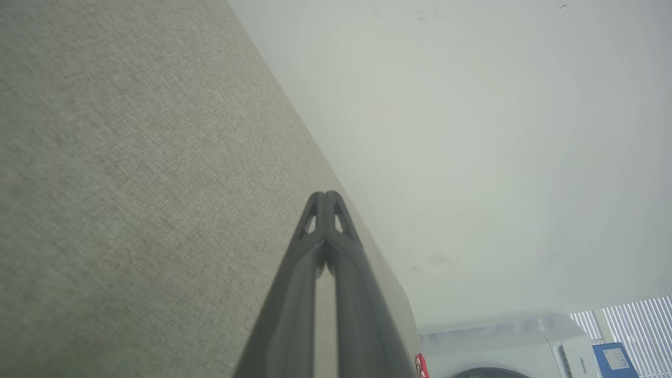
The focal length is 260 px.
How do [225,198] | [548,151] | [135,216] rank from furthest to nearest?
1. [548,151]
2. [225,198]
3. [135,216]

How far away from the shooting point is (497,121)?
581 millimetres

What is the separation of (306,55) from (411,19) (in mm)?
217

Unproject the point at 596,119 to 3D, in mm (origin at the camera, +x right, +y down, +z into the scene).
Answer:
(593, -135, 558)

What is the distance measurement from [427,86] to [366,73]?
13.4cm

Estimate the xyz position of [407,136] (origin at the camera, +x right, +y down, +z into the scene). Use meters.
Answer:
(0.173, -0.102, 0.621)

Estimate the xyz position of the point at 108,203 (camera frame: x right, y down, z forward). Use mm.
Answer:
(-119, 13, 132)

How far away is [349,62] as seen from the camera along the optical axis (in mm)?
538

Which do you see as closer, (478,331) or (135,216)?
(135,216)

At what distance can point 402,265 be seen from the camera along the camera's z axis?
0.890 m

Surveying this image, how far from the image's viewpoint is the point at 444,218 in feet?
2.483

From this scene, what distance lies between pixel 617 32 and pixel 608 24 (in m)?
0.027

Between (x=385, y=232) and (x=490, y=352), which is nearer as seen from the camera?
(x=385, y=232)

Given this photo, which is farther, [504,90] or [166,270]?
[504,90]

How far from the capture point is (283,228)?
0.255 m

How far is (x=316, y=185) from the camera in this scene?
1.167 ft

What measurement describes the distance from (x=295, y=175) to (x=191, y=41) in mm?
169

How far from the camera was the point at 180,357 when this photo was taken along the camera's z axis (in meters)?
0.141

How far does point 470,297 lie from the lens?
3.161 ft

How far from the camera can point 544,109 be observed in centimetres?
55.6

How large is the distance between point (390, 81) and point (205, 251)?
503 millimetres

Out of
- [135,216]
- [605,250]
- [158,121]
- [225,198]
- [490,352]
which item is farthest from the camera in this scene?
[490,352]

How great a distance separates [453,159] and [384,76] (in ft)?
0.892
